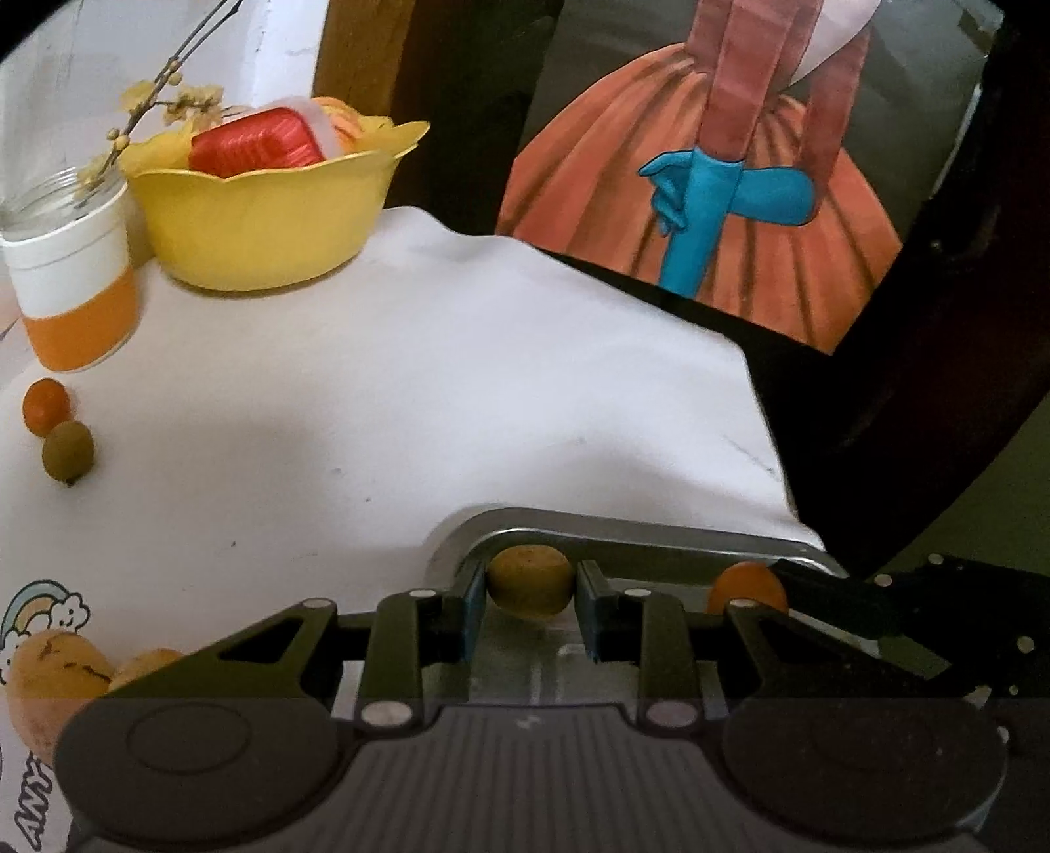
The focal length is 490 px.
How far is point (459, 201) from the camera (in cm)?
59.8
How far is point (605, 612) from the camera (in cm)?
11.0
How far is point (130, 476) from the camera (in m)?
0.17
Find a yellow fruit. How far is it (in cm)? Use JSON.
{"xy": [530, 581], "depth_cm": 14.7}
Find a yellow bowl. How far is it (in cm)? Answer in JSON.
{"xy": [264, 229], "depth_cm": 21.7}
